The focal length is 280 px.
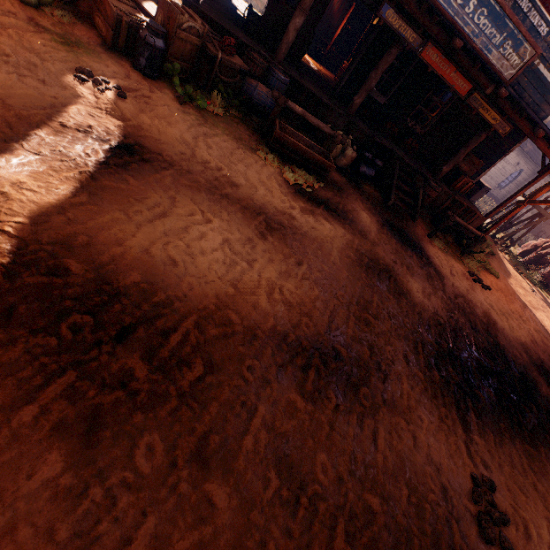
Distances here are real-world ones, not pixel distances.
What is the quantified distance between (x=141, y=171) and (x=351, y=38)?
1657 cm

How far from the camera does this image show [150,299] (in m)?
2.45

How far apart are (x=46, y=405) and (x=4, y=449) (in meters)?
0.25

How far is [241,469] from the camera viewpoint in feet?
6.60

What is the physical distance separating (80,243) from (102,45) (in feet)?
15.5

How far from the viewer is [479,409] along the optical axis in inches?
165

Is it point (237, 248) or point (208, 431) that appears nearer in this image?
point (208, 431)

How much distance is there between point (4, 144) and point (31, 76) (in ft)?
4.94

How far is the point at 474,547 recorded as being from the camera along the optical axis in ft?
8.73

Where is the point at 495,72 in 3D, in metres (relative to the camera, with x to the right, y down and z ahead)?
(5.80, -5.34, 7.41)

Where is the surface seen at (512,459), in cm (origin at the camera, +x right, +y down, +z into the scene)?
(322, 250, 386)

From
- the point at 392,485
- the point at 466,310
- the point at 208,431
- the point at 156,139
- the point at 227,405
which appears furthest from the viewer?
the point at 466,310

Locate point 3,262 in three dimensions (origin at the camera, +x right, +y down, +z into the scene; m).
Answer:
(-1.92, -0.09, 2.00)

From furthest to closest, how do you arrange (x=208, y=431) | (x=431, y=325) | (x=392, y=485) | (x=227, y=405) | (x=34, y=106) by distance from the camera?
(x=431, y=325) → (x=34, y=106) → (x=392, y=485) → (x=227, y=405) → (x=208, y=431)

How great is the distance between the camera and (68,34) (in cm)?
454

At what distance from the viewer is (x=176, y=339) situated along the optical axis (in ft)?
7.67

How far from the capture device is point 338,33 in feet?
45.7

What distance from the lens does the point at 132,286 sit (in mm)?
2438

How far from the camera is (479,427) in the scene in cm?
390

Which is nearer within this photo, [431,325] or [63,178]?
[63,178]

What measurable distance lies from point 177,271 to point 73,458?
161 centimetres

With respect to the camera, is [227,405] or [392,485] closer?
[227,405]

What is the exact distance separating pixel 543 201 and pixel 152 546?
12.2m
